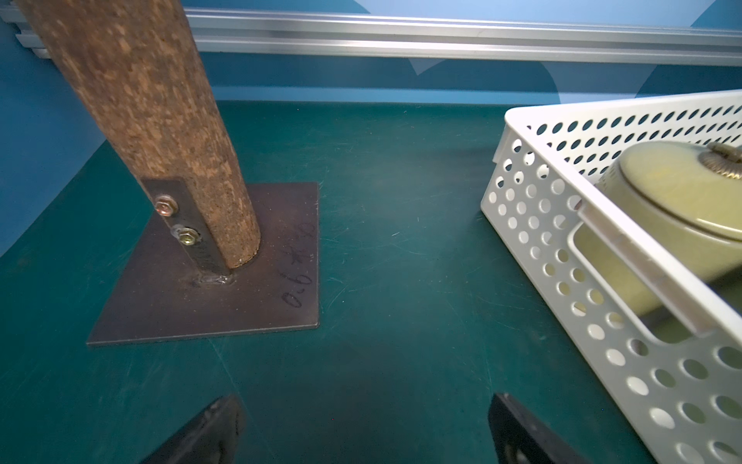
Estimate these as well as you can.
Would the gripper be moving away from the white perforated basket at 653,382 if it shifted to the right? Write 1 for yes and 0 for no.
0
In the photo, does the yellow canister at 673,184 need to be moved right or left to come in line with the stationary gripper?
left
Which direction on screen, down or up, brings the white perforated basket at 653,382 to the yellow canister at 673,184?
up
